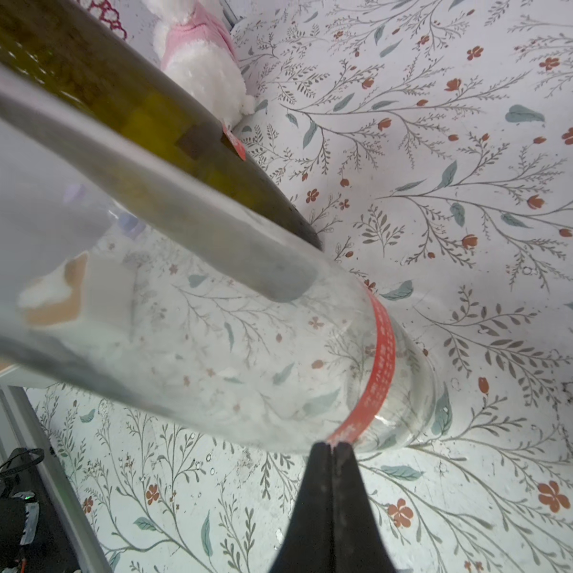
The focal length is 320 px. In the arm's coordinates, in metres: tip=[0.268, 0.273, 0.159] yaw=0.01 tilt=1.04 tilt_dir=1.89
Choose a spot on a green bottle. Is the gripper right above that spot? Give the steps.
Green bottle: at (41, 37)
Going straight down, the gripper lands at: (435, 467)
Offset right in the image ≈ -0.104 m
Offset up in the image ≈ 0.156 m
Image right, in the arm's axes = (cos(yaw), sin(yaw)) = (cos(0.01), sin(0.01)) = (1.000, 0.010)
Image up, in the arm's axes = (-sin(yaw), cos(yaw)) = (-0.010, 1.000)
Move = offset right × image right + offset up × image up = -0.104 × (1.000, 0.010) + 0.156 × (-0.010, 1.000) = (-0.106, 0.155) m
Target = tip + move = (0.268, 0.273) + (-0.106, 0.155) = (0.162, 0.428) m
Length of the move = √((-0.106)² + 0.155²) = 0.188 m
Lined up (within 0.02 m)? 0.188 ≥ 0.02, so no
